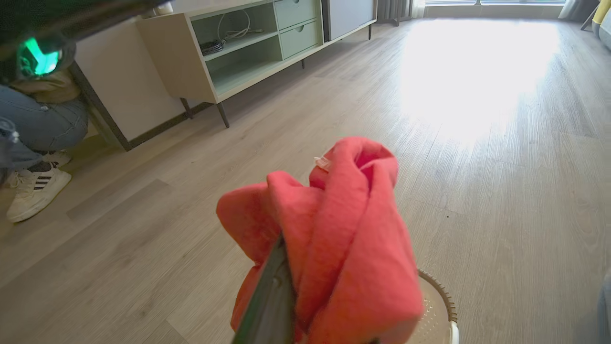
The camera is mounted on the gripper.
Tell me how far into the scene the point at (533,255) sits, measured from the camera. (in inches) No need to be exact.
21in
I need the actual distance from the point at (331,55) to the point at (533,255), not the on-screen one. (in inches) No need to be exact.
76in
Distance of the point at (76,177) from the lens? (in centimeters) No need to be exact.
110cm
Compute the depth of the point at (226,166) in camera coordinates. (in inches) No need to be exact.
39in
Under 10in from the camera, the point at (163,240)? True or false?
false
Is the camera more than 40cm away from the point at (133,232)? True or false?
true
